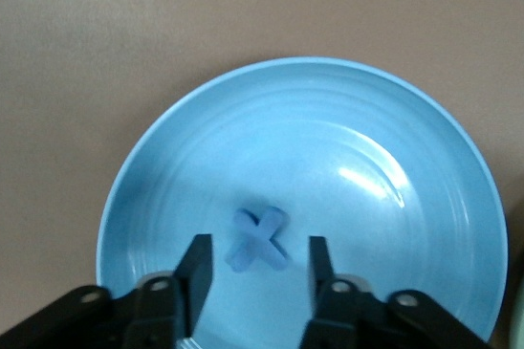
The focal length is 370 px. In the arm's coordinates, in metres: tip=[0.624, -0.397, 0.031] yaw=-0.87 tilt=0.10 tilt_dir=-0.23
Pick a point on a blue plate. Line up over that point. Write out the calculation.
Blue plate: at (433, 141)
Spot straight below the gripper: (259, 246)
Offset right in the picture ≈ 0.089 m
Offset up in the picture ≈ 0.052 m
Picture right, in the arm's axes = (cos(yaw), sin(yaw)) = (cos(-0.87), sin(-0.87)) = (0.645, -0.764)
Picture up, in the arm's axes = (-sin(yaw), cos(yaw)) = (0.764, 0.645)
Move = offset right × picture right + offset up × picture up = 0.089 × (0.645, -0.764) + 0.052 × (0.764, 0.645) = (0.097, -0.034) m
Target = tip + move = (0.624, -0.397) + (0.097, -0.034) = (0.721, -0.431) m
Length of the move = √(0.097² + (-0.034)²) = 0.103 m
Lined up before the move (within 0.02 m)? 0.103 ≥ 0.02, so no
